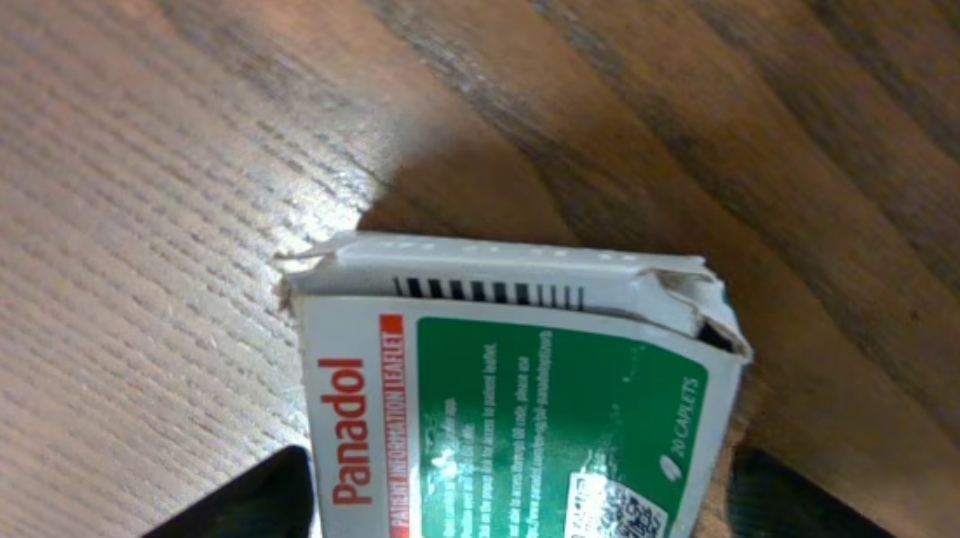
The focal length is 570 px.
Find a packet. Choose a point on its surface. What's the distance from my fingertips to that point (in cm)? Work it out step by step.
Where the fingertips would meet: at (512, 479), depth ≈ 9.5 cm
Packet: at (523, 368), depth ≈ 6.5 cm
Ahead = object depth - fingertip depth = 6.5 - 9.5 = -3.0 cm
Right of the fingertips ≈ 0.2 cm
Down from the fingertips ≈ -2.4 cm
Distance = sqrt(ahead^2 + right^2 + down^2) = sqrt((-3.0)^2 + 0.2^2 + (-2.4)^2) = 3.8 cm
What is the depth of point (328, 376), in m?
0.067
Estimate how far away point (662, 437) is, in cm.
6.4
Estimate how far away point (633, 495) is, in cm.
6.8
